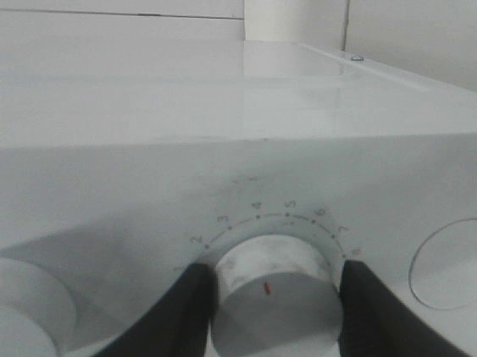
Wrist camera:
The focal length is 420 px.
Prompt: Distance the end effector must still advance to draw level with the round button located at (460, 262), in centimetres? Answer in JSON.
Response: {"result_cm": 1.7}

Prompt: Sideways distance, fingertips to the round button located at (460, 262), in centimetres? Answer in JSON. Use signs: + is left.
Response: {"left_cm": -6.1}

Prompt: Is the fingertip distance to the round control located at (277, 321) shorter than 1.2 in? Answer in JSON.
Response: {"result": true}

